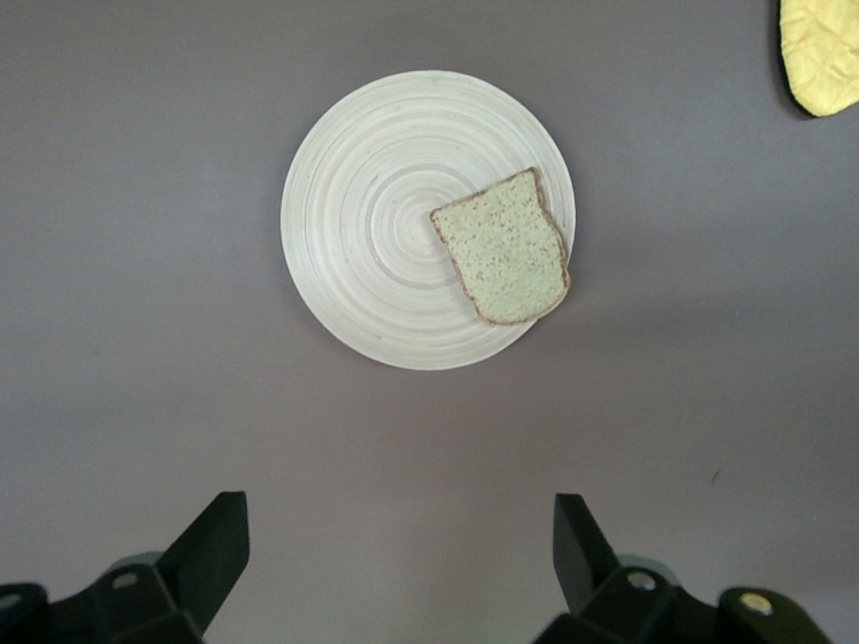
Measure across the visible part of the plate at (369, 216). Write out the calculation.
Real size ≈ 31.1 cm
Opposite edges: (356, 351), (494, 85)
Size in the image = √((494 − 356)² + (351 − 85)²) = 300 px
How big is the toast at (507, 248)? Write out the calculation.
Real size ≈ 14.3 cm
Opposite edges: (482, 191), (539, 318)
Size in the image = √((539 − 482)² + (318 − 191)²) = 139 px
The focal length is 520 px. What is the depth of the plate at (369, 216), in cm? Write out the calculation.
Distance from the camera = focal length × real size / size in the image = 520 × 31.1 / 300 = 53.9 cm
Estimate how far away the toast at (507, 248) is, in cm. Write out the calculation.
Distance from the camera = focal length × real size / size in the image = 520 × 14.3 / 139 = 53.5 cm
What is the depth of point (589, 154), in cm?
56.0
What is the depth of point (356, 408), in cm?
61.6
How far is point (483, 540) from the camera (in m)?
0.647
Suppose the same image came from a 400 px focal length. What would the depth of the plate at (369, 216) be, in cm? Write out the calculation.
Distance from the camera = focal length × real size / size in the image = 400 × 31.1 / 300 = 41.5 cm
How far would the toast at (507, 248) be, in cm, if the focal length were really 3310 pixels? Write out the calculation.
Distance from the camera = focal length × real size / size in the image = 3310 × 14.3 / 139 = 340.5 cm
